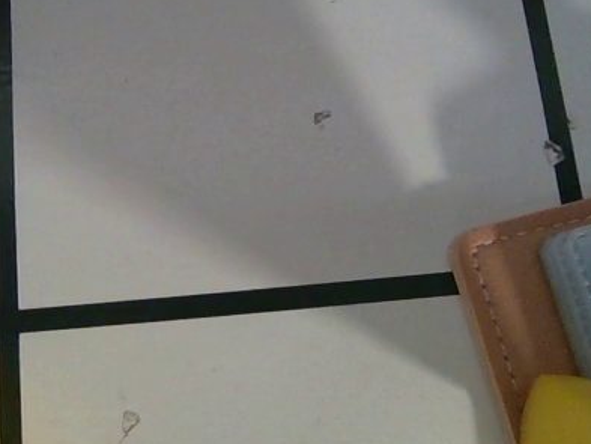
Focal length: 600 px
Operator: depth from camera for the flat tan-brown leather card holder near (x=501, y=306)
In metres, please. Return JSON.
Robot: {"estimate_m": 0.11}
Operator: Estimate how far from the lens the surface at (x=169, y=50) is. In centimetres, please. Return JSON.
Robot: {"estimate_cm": 11}
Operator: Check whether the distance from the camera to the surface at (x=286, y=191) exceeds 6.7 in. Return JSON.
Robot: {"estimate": false}
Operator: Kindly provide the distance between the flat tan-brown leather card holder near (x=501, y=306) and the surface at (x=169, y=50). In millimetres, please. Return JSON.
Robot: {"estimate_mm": 74}
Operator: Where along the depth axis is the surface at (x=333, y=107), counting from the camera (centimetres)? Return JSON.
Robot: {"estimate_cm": 11}
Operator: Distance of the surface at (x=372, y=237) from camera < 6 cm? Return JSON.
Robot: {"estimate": false}
